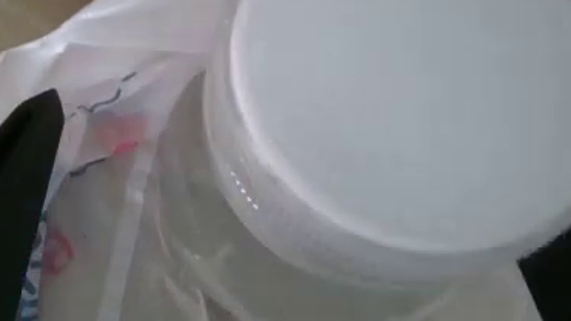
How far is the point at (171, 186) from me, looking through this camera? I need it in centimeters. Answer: Roughly 23 cm
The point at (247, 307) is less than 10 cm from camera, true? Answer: No
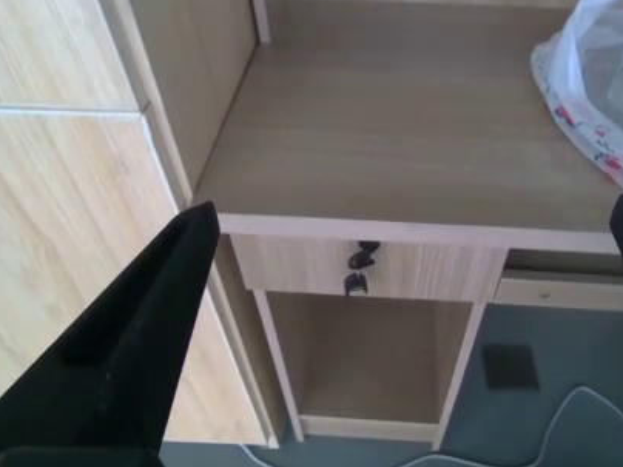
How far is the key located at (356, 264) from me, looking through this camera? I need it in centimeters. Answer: Roughly 53 cm
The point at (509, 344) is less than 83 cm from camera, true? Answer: No
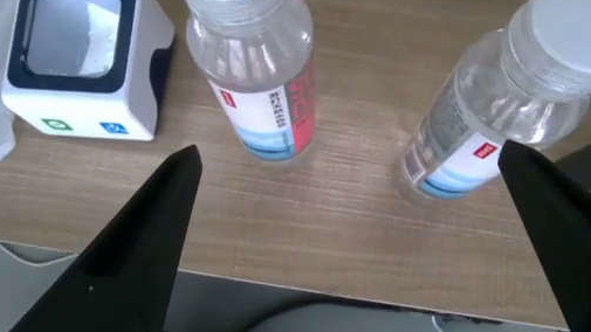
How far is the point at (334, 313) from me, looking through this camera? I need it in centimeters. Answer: Roughly 99 cm
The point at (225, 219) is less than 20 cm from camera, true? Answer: No
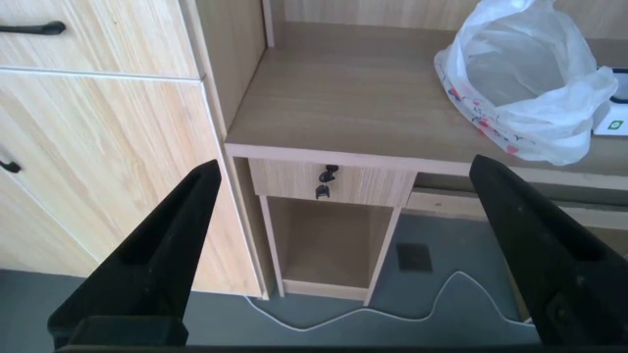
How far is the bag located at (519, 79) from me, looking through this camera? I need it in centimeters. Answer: Roughly 65 cm
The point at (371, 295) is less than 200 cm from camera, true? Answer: Yes
